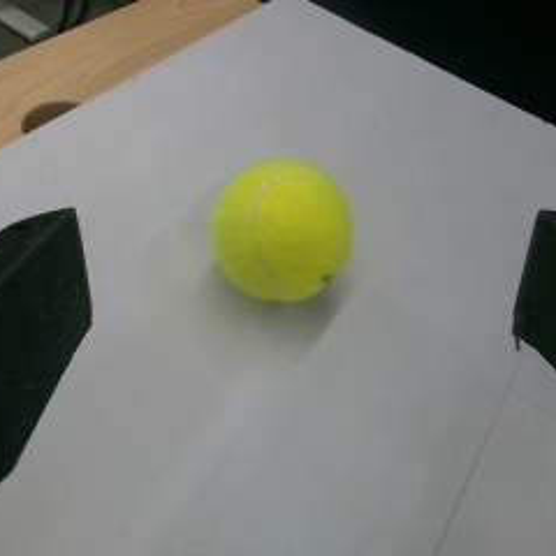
Input: How wide should I open the fingers to get around the tennis ball (centimetres)? Digits only.
Output: 6.2
Input: For this image, determine the depth of the tennis ball. (in centimetres) Digits only.
Output: 20.9
